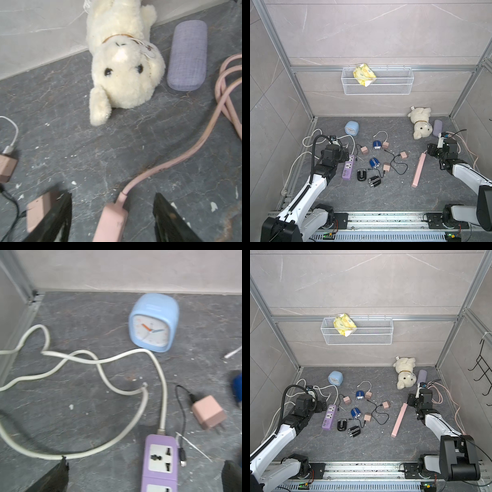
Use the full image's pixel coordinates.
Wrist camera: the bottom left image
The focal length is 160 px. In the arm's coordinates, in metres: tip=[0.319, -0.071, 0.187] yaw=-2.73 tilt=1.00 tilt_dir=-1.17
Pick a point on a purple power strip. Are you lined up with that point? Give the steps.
Purple power strip: pixel (160, 482)
Where the gripper would land if it went straight down: (143, 477)
Offset right in the image ≈ 0.024 m
Offset up in the image ≈ -0.006 m
Image right, in the arm's axes = (cos(yaw), sin(yaw)) = (cos(-2.73), sin(-2.73)) = (-0.916, -0.400)
Image up, in the arm's axes = (-sin(yaw), cos(yaw)) = (0.400, -0.916)
Move = offset right * image right + offset up * image up = 0.024 * (-0.916, -0.400) + (-0.006) * (0.400, -0.916) = (-0.024, -0.004) m
Target = tip + move = (0.319, -0.071) + (-0.024, -0.004) = (0.295, -0.075) m
Length of the move = sqrt((-0.024)^2 + (-0.004)^2) = 0.024 m
Lined up (within 0.02 m)? 0.024 >= 0.02, so no
